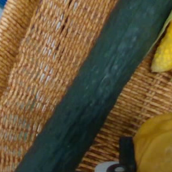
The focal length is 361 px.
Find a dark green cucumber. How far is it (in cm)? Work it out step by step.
Location: (95, 102)
Edges: (58, 103), (99, 129)
Size in pixels = √((99 − 58)² + (129 − 103)²) = 49 px
True size ≈ 3.3 cm
Depth = focal length × true size / size in pixels = 361 × 3.3 / 49 = 24.3 cm
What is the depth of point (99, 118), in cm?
24.8
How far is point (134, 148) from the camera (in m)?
0.176
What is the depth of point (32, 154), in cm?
23.4
